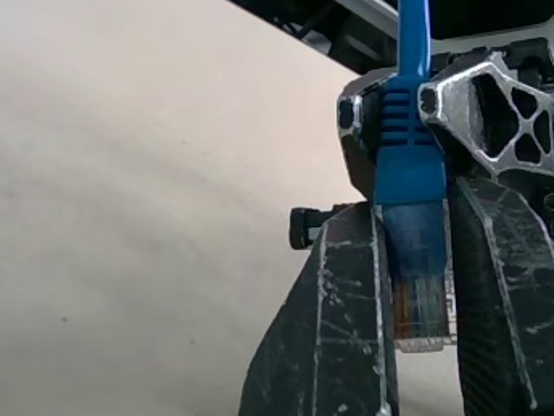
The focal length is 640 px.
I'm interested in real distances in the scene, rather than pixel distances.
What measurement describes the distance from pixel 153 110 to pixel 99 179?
0.087 m

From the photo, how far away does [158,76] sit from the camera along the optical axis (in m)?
0.415

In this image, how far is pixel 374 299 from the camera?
6.7 centimetres

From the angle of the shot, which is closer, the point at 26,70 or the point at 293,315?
the point at 293,315

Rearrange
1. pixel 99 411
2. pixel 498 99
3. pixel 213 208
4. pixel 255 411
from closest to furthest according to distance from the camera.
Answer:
pixel 255 411 → pixel 498 99 → pixel 99 411 → pixel 213 208

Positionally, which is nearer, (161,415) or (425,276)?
(425,276)

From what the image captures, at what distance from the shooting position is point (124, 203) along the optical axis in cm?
29.4

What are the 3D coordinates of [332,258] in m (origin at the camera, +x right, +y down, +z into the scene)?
(0.007, 0.006, 0.076)

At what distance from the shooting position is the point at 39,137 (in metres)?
0.303

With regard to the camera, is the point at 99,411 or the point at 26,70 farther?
the point at 26,70

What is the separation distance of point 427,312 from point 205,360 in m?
0.168

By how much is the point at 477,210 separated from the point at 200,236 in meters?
0.229

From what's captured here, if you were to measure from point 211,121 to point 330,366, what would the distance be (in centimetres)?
34.9

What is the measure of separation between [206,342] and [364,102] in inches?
6.69

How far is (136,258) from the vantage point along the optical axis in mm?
271

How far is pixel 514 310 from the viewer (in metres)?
0.063

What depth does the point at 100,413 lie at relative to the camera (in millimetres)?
207

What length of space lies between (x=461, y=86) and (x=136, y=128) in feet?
0.886

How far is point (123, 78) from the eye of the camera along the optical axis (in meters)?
0.391

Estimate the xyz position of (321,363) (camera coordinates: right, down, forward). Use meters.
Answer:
(0.004, 0.015, 0.061)

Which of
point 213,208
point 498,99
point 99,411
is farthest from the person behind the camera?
point 213,208

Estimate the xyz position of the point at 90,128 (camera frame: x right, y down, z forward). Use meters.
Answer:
(-0.092, -0.040, 0.330)

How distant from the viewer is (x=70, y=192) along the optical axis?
283 mm
